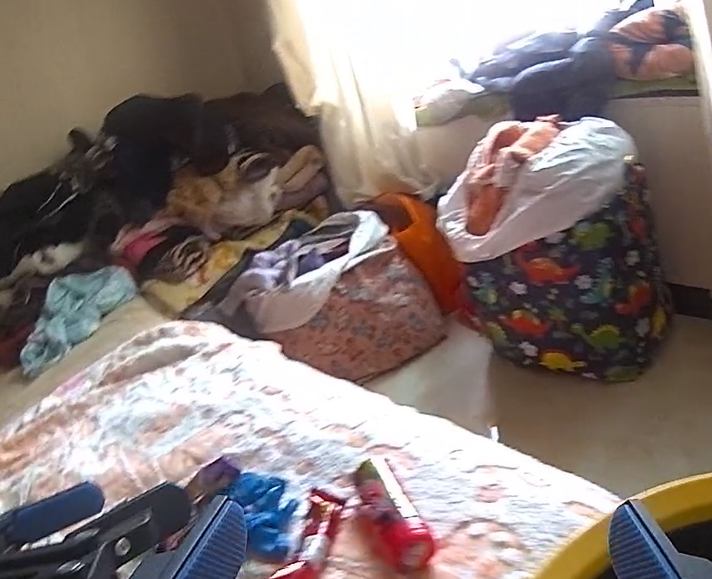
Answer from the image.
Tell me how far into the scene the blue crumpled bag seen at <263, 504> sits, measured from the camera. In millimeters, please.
348 mm.
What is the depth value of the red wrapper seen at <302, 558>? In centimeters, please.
28.6 cm.
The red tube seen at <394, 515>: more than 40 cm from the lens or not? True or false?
False.
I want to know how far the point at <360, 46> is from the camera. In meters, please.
1.615 m.
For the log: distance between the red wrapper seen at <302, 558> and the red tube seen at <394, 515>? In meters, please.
0.065 m.
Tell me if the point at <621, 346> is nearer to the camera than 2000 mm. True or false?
True.
